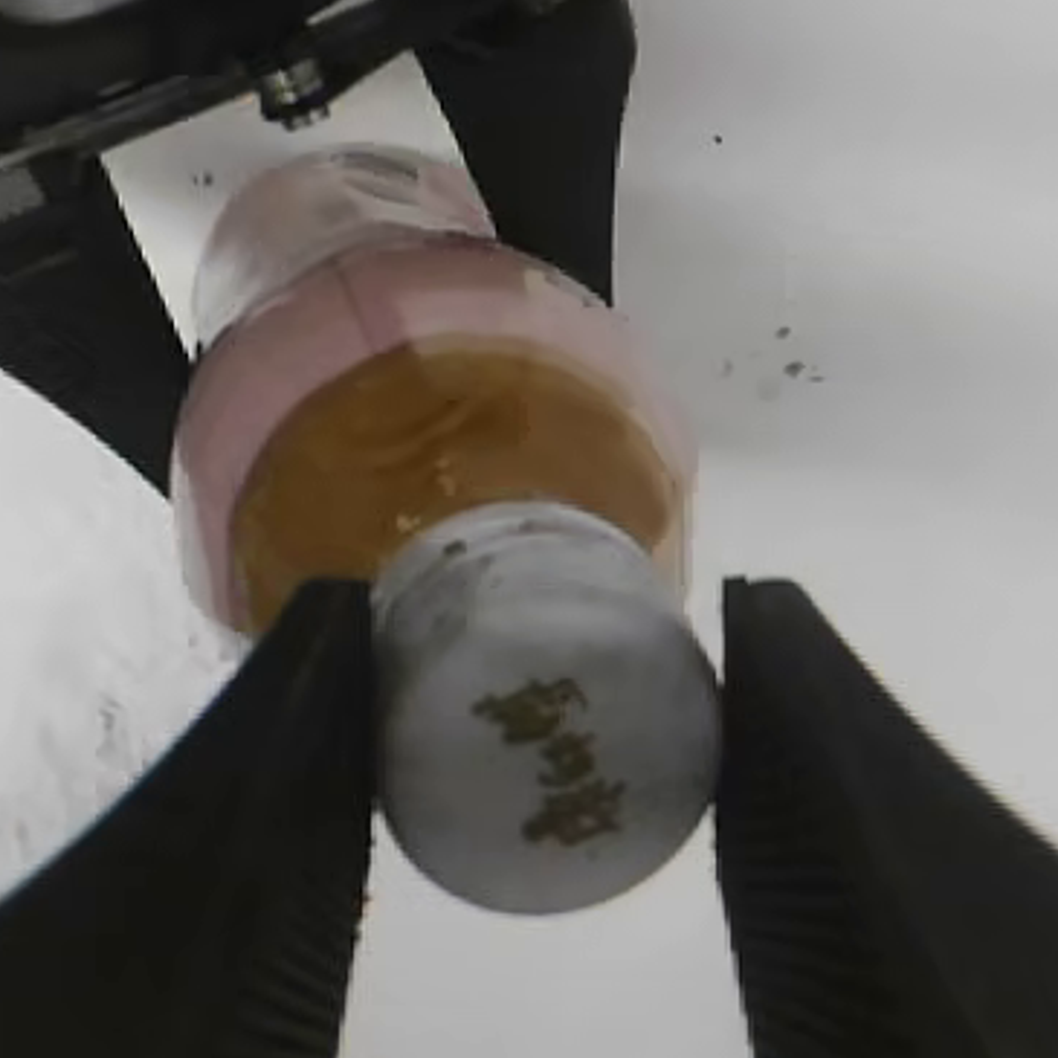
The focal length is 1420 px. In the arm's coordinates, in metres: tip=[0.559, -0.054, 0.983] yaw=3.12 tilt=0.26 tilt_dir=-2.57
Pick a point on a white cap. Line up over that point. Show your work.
White cap: at (552, 711)
Going straight down, the gripper lands at: (553, 690)
Gap right in the image ≈ -0.002 m
Gap up in the image ≈ 0.003 m
Image right, in the arm's axes = (cos(yaw), sin(yaw)) = (cos(3.12), sin(3.12)) = (-1.000, 0.022)
Image up, in the arm's axes = (-sin(yaw), cos(yaw)) = (-0.022, -1.000)
Move = gap right × image right + gap up × image up = -0.002 × (-1.000, 0.022) + 0.003 × (-0.022, -1.000) = (0.002, -0.003) m
Goal = tip + move = (0.559, -0.054) + (0.002, -0.003) = (0.561, -0.057) m
Length of the move = √(0.002² + (-0.003)²) = 0.004 m
Lined up before moving (within 0.02 m)? 0.004 < 0.02, so yes
